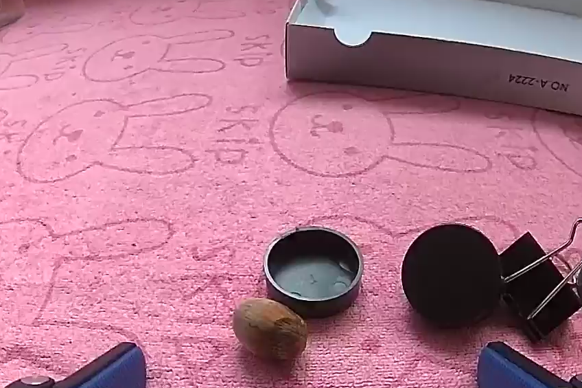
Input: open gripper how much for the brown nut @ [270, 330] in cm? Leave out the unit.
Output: 2.4
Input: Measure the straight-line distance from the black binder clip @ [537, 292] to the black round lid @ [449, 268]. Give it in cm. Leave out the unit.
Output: 3.4
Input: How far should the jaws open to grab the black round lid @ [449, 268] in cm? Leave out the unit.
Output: 3.2
